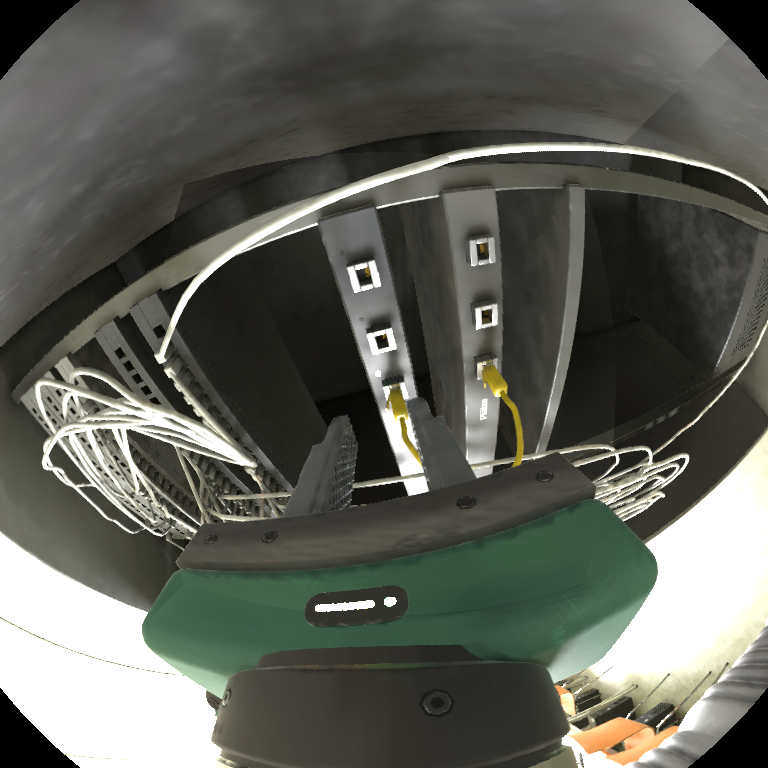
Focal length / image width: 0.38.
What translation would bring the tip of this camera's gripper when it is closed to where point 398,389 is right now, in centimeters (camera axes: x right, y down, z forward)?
(1.5, -2.0, 9.5)

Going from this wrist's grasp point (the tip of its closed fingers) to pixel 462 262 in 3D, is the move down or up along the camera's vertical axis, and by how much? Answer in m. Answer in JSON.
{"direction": "up", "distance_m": 0.125}

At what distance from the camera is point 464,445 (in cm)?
38.8

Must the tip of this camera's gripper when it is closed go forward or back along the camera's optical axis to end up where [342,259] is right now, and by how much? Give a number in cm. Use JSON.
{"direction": "forward", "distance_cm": 2.6}

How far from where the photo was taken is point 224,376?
0.963 ft

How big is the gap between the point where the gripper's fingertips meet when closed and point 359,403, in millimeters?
726

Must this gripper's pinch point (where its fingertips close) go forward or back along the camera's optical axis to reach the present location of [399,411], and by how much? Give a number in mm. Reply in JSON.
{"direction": "forward", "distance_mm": 73}

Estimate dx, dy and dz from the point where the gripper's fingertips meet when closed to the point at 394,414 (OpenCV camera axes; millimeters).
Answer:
(11, 1, 74)

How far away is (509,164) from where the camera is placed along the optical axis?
0.18 meters

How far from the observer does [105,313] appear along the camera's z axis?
0.660ft

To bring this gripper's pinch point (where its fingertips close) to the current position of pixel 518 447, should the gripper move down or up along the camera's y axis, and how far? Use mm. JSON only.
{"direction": "down", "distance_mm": 24}

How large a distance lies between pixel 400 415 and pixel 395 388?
0.112 ft

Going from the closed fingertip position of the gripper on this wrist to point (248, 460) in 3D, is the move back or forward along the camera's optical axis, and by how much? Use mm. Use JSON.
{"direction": "forward", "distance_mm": 52}

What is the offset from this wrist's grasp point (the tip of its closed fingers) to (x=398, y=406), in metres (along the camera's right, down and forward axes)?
(0.014, -0.005, 0.078)

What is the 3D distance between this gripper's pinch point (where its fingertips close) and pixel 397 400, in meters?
0.09

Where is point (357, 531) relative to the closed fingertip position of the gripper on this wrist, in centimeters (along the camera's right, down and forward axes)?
(-0.5, 0.9, -12.1)

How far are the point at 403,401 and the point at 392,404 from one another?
0.01 m

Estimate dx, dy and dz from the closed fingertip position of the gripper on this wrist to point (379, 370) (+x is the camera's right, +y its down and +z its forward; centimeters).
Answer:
(-0.3, -3.8, 9.7)

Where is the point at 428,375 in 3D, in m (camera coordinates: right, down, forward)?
(0.142, -0.027, 0.932)
